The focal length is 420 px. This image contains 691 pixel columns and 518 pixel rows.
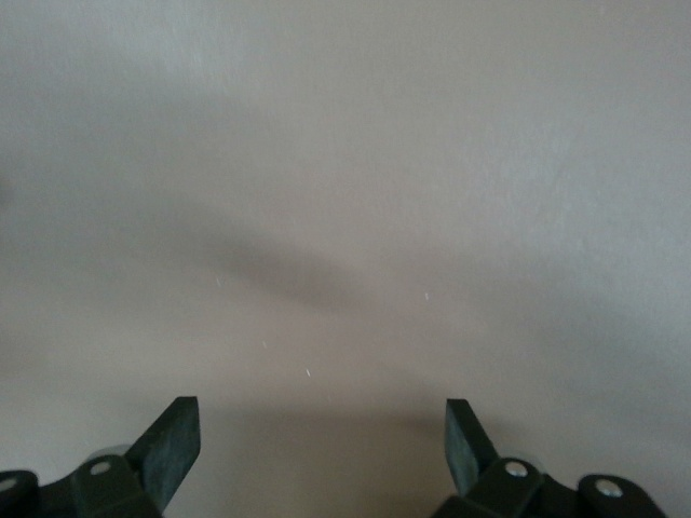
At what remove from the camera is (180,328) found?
0.919 ft

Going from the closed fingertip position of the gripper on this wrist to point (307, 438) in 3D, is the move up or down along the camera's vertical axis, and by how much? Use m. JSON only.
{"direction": "down", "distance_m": 0.063}

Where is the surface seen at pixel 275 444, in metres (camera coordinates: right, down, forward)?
(-0.053, 0.130, 0.301)

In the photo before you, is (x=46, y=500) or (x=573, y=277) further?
(x=573, y=277)

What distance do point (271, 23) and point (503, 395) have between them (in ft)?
0.91

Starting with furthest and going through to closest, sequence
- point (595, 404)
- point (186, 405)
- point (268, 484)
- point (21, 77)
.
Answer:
point (268, 484), point (595, 404), point (21, 77), point (186, 405)

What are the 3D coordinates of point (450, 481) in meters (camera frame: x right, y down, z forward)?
(0.075, 0.160, 0.305)

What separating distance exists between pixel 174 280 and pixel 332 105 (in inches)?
5.87

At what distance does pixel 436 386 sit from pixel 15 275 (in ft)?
0.95

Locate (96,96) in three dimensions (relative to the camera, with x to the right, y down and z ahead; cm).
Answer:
(-14.9, -9.9, 24.5)

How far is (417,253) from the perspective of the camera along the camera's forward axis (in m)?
0.26

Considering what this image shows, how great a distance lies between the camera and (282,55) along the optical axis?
0.777 ft

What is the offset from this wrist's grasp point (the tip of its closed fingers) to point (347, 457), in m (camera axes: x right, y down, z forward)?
(0.009, 0.078, 0.138)

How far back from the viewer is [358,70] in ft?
0.78

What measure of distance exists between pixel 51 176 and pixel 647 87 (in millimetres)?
358

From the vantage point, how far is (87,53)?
9.42 inches

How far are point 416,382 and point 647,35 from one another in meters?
0.24

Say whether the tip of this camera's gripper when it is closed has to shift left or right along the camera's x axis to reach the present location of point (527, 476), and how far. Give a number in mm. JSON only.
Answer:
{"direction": "right", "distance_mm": 54}

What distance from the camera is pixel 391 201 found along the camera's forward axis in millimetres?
255

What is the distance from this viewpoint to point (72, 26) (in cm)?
23.6

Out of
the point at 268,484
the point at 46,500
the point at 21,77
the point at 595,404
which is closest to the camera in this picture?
the point at 46,500

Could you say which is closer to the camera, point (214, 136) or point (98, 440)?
point (214, 136)

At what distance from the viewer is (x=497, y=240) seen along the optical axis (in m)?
0.26

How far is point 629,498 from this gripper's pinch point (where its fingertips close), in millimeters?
103

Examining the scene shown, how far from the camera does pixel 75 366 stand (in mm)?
290

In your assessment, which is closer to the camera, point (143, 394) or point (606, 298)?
point (606, 298)

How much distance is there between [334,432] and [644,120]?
27.8 cm
